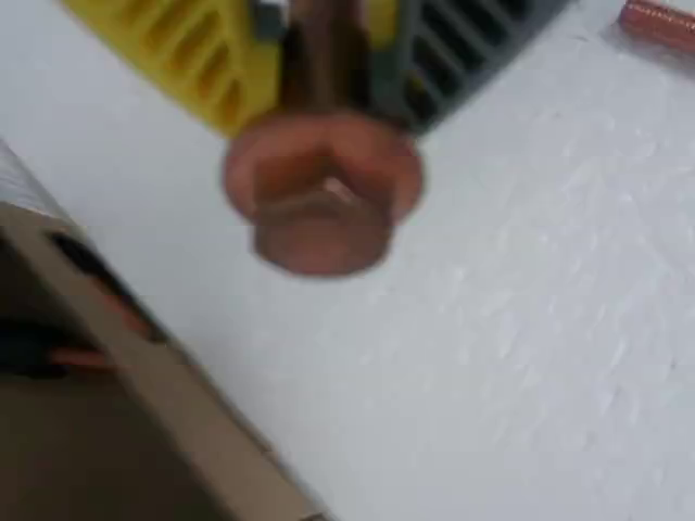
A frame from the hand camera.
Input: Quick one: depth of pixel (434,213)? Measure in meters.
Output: Estimated at 0.305 meters.
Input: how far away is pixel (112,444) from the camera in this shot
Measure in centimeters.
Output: It's 26.1 centimeters away.
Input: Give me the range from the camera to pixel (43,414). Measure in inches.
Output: Depth: 10.0 inches.
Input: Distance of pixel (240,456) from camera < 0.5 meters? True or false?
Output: True.
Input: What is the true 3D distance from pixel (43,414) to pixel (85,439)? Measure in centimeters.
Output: It's about 2.4 centimeters.
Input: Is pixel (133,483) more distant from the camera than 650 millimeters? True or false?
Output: False.
